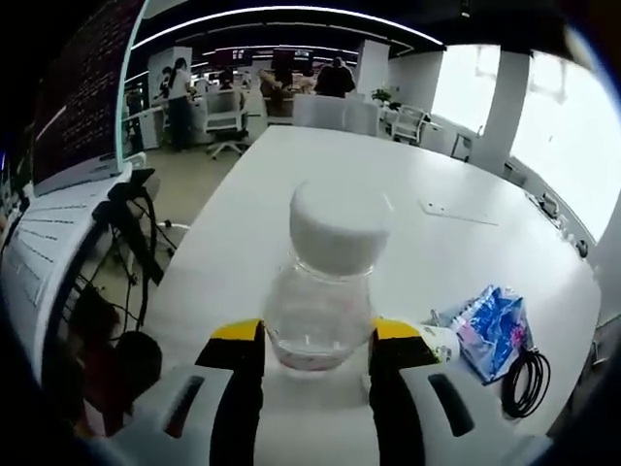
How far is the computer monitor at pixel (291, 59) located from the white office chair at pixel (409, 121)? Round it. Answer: They're about 207cm apart.
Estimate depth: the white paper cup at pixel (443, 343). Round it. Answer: It's 13cm away.
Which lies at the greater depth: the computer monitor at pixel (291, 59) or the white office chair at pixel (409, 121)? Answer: The white office chair is the farther one.
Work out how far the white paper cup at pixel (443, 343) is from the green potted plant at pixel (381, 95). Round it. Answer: 376cm
